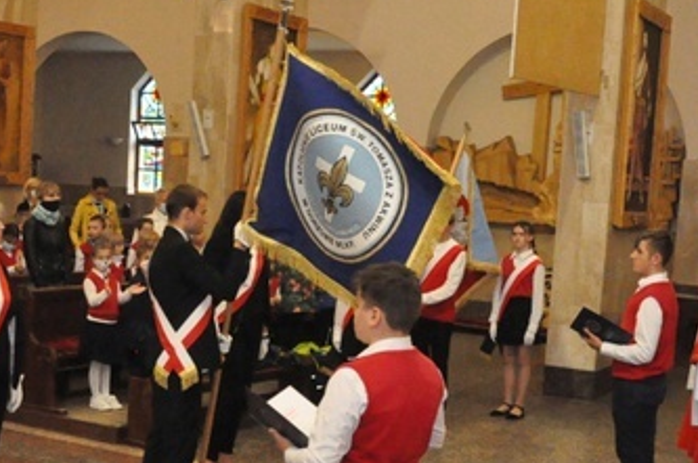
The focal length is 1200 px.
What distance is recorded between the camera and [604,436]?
956 cm

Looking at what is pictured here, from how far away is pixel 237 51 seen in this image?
37.2 ft

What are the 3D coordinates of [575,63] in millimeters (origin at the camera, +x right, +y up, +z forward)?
(1911, 1415, 10560)

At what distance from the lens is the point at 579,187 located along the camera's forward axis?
11373mm

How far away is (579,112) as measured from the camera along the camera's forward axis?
1121 centimetres

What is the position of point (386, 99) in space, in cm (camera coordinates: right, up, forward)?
(53, 193, 1793)

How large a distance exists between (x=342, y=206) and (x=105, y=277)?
11.4 feet

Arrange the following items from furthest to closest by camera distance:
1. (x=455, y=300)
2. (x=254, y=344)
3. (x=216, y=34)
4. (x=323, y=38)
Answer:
(x=323, y=38) → (x=216, y=34) → (x=455, y=300) → (x=254, y=344)

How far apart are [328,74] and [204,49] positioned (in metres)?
5.85

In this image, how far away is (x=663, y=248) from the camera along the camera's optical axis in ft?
21.3

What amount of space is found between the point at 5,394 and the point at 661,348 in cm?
344

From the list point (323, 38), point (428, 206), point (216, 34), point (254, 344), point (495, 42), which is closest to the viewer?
point (428, 206)

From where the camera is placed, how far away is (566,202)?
11.4 metres

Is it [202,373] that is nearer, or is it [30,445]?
[202,373]

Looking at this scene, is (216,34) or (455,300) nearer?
(455,300)

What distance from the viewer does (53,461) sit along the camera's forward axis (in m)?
7.58

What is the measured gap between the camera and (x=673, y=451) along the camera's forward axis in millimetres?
9135

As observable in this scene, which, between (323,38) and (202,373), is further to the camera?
(323,38)

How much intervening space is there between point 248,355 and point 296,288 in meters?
3.26

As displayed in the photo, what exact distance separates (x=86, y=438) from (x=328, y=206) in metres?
3.48

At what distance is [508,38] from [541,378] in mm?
6139

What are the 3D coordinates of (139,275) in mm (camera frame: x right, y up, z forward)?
(-1656, -346, 9360)

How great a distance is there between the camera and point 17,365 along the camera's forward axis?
18.4 feet
